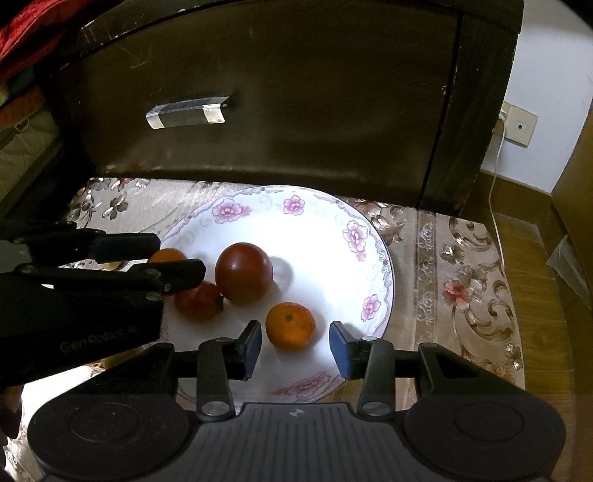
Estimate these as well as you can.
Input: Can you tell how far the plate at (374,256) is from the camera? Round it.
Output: Close to 18 cm.
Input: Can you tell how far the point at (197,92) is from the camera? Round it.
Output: Close to 21 cm.
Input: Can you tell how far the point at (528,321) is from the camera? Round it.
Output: Close to 43 cm.
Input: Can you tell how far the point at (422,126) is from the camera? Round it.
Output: Close to 19 cm.
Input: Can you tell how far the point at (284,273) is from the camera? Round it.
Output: Close to 21 cm.
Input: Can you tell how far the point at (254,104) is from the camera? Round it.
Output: Close to 21 cm.
